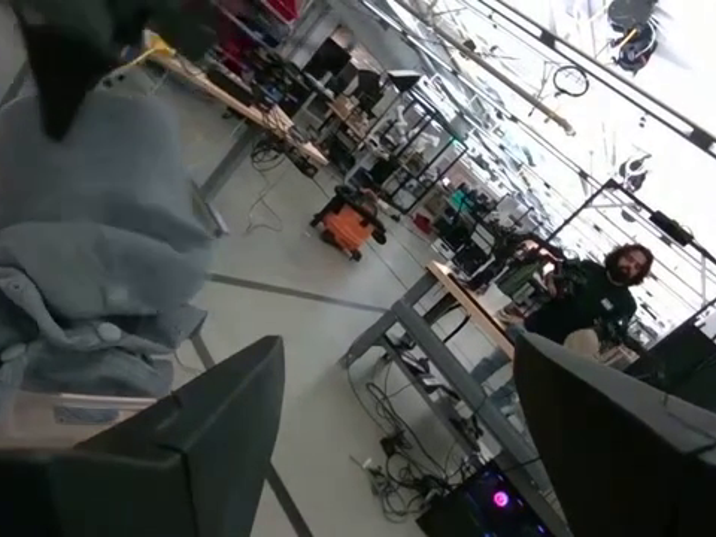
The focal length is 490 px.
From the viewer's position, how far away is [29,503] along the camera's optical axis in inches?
1.33

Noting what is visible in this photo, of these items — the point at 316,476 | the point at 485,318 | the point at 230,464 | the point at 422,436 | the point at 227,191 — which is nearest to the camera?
the point at 230,464

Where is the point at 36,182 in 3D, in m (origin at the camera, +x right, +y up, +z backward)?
(-0.222, 0.059, -0.321)

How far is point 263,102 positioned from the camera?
109.28 inches

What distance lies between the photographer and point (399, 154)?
15.729 feet

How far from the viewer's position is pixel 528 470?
86.42 inches

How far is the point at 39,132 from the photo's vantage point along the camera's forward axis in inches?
12.56

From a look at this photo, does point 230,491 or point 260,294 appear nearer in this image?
point 230,491

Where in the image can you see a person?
(598, 299)

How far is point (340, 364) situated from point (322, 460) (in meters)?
0.829

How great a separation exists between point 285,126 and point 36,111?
104.92 inches

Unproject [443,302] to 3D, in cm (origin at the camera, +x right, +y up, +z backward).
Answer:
(51.4, -20.2, -286.8)

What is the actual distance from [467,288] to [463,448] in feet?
2.896

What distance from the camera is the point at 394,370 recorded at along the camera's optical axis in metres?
3.160

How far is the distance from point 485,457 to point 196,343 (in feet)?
5.428

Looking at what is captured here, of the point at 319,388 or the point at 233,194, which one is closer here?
the point at 319,388

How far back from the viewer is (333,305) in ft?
11.431

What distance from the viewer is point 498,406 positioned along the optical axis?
254.9cm
